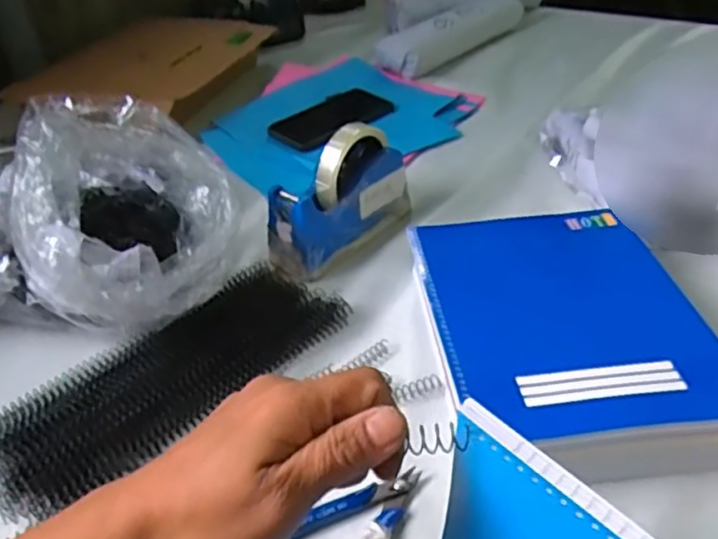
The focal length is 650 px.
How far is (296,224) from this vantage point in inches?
24.06

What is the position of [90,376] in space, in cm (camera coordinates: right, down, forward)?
(-22.2, 8.9, 53.9)

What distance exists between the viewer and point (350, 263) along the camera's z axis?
2.160ft

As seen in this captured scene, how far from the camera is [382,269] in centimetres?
62.8

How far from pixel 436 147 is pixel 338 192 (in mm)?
240

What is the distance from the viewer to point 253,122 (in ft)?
2.887

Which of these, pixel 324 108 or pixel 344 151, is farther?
pixel 324 108

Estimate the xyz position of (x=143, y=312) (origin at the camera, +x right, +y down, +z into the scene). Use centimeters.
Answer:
(-16.4, 3.3, 49.6)

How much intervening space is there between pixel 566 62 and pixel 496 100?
17.7 cm

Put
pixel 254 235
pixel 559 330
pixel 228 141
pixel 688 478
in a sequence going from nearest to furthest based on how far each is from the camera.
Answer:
pixel 688 478, pixel 559 330, pixel 254 235, pixel 228 141

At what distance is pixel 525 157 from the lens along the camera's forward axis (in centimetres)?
78.8

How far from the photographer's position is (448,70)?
101.4 cm

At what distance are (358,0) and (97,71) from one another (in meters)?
0.630

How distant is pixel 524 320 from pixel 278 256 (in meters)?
0.250

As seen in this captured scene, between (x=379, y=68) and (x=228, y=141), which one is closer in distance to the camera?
(x=228, y=141)

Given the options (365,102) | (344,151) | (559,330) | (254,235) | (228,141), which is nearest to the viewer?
(559,330)

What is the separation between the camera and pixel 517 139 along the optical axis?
82.2 cm

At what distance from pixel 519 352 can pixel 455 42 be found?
680 millimetres

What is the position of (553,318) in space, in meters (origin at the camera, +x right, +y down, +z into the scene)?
(0.149, 0.037, 0.505)

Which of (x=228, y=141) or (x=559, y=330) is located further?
(x=228, y=141)

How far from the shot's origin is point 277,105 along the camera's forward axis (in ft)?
3.021

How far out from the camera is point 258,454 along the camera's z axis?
0.240 m

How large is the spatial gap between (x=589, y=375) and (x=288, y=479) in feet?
0.946
